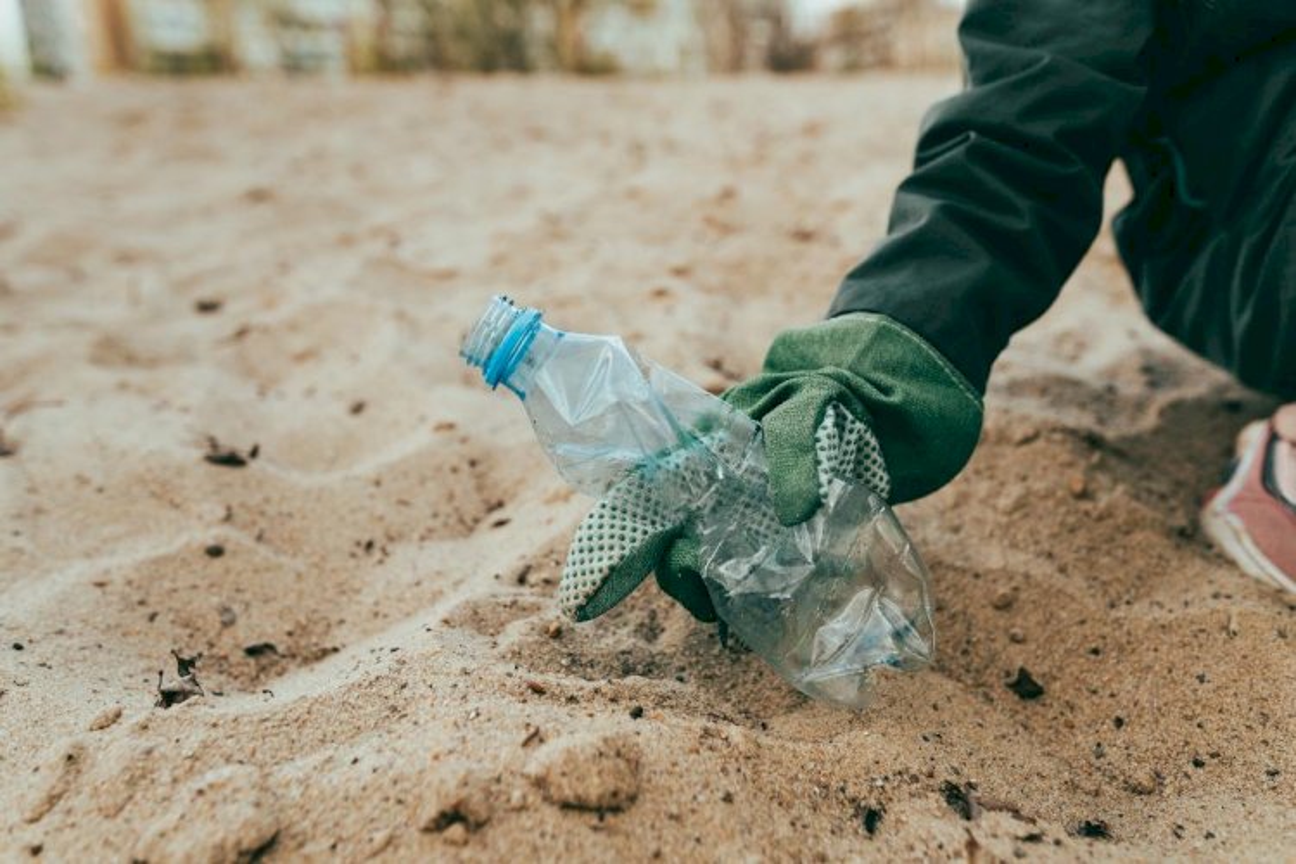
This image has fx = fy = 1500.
Give the true size of the crushed plastic water bottle at (x=721, y=491) along its longest axis.
A: 0.198 m
B: 0.084 m
C: 0.129 m
D: 0.303 m
Answer: A
What's the physical length of the blue bottle cap ring?
Answer: 0.030 m
Please work out how wide the bottle neck is.
A: 0.029 m
B: 0.044 m
C: 0.019 m
Answer: A
depth of the bottle neck
A: 0.499 m
B: 0.298 m
C: 0.178 m
D: 0.106 m
Answer: A
